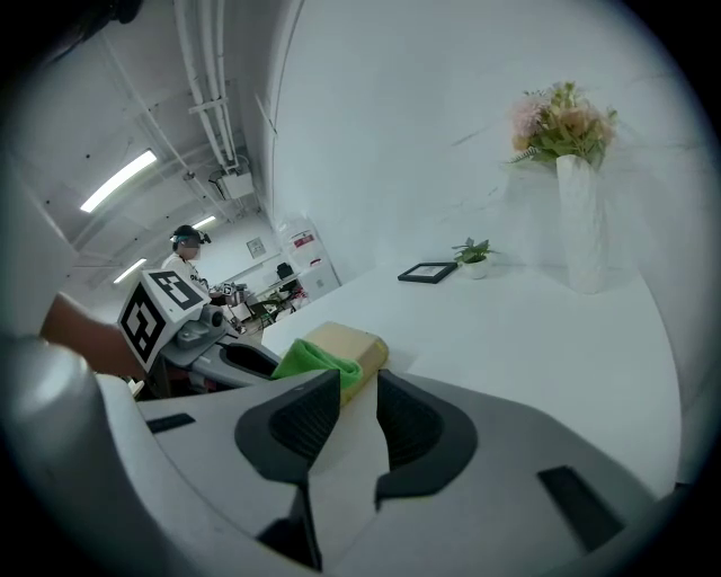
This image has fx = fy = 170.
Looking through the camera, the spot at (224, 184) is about 2.549 metres away.
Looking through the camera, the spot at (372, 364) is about 0.231 metres away.
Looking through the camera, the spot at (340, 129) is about 0.583 metres away.
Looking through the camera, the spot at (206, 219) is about 3.442 metres away.
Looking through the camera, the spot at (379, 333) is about 0.340 metres away.
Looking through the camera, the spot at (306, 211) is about 1.473 metres away.
